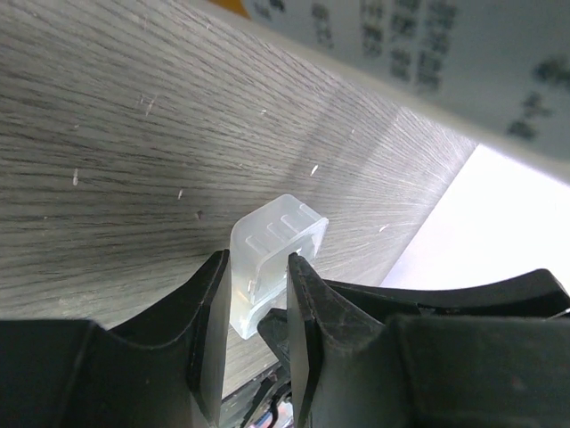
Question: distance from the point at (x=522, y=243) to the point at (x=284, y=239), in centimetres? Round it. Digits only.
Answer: 60

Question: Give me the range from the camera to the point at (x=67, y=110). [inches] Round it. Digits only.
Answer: 3

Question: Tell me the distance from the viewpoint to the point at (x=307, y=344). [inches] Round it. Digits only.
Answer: 3

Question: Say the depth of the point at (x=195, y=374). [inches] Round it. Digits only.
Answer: 3

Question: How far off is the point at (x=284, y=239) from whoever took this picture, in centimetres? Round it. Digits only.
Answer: 14

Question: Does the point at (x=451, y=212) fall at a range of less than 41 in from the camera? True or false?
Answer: True

